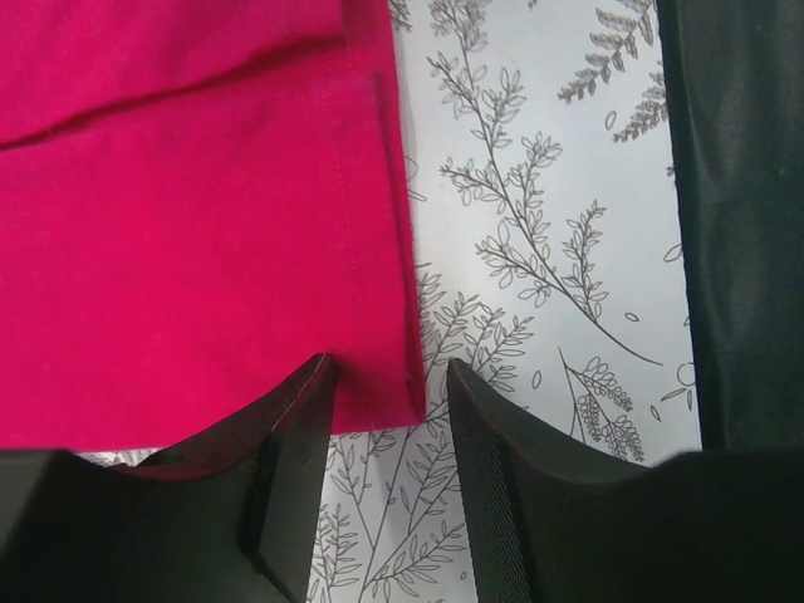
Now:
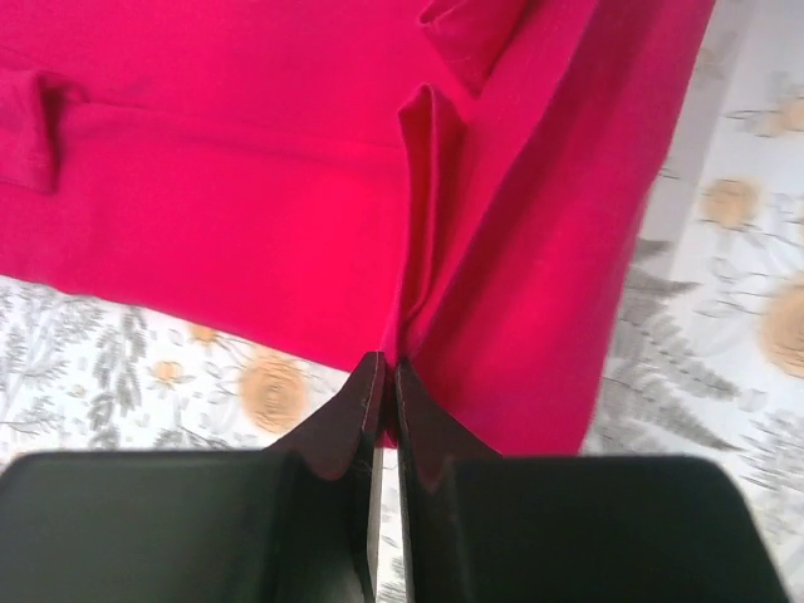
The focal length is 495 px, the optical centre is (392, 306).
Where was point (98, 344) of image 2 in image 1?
out of view
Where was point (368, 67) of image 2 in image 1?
out of view
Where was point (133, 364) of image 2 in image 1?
out of view
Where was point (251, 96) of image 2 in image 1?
out of view
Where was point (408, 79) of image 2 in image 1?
out of view
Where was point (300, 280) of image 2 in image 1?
out of view
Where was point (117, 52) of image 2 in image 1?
out of view
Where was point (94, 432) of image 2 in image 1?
out of view
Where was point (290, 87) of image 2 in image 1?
out of view
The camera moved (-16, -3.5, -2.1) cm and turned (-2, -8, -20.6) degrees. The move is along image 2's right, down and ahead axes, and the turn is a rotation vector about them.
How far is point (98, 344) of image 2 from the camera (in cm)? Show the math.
Same point in image 1: out of view, so can't triangulate
Estimated depth ≈ 29.1 cm
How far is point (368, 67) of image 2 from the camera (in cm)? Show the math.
Same point in image 1: out of view, so can't triangulate
Estimated depth ≈ 22.6 cm
